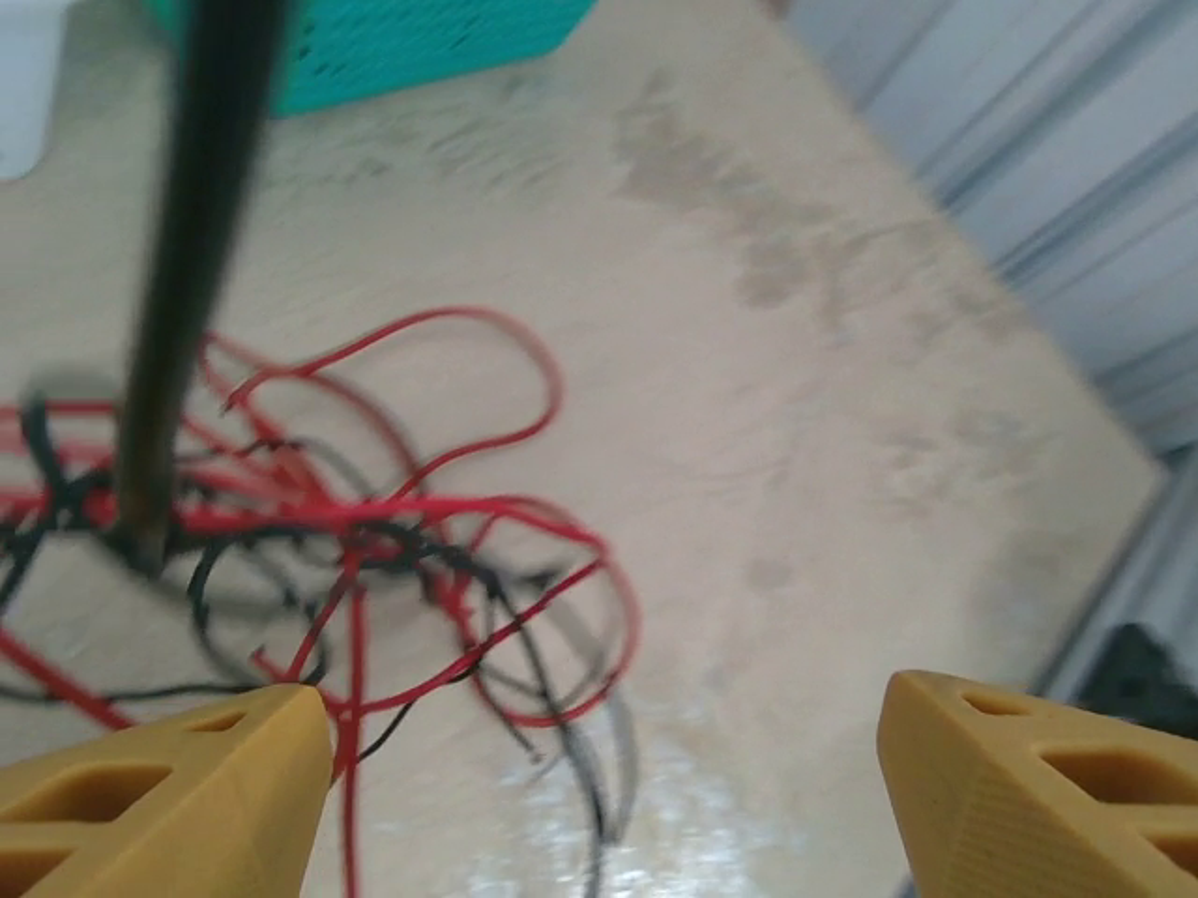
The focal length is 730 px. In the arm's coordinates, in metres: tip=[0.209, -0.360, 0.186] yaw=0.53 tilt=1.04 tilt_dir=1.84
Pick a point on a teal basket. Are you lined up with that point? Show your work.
Teal basket: at (350, 47)
Spot straight below the gripper: (380, 801)
Gap right in the picture ~ -0.064 m
Gap up in the picture ~ 0.268 m
Picture right, in the arm's axes = (cos(yaw), sin(yaw)) = (cos(0.53), sin(0.53)) = (0.863, 0.506)
Picture up, in the arm's axes = (-sin(yaw), cos(yaw)) = (-0.506, 0.863)
Move = gap right * picture right + gap up * picture up = -0.064 * (0.863, 0.506) + 0.268 * (-0.506, 0.863) = (-0.191, 0.199) m
New position = tip + move = (0.209, -0.360) + (-0.191, 0.199) = (0.018, -0.161) m
Length of the move = sqrt((-0.191)**2 + 0.199**2) = 0.276 m
Lined up (within 0.02 m)? 0.276 >= 0.02, so no
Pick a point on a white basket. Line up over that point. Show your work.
White basket: at (43, 57)
Spot straight below the gripper: (380, 801)
Gap right in the picture ~ -0.141 m
Gap up in the picture ~ 0.189 m
Picture right, in the arm's axes = (cos(yaw), sin(yaw)) = (cos(0.53), sin(0.53)) = (0.863, 0.506)
Picture up, in the arm's axes = (-sin(yaw), cos(yaw)) = (-0.506, 0.863)
Move = gap right * picture right + gap up * picture up = -0.141 * (0.863, 0.506) + 0.189 * (-0.506, 0.863) = (-0.217, 0.092) m
New position = tip + move = (0.209, -0.360) + (-0.217, 0.092) = (-0.008, -0.268) m
Length of the move = sqrt((-0.217)**2 + 0.092**2) = 0.236 m
Lined up to begin with (within 0.02 m)? 0.236 >= 0.02, so no
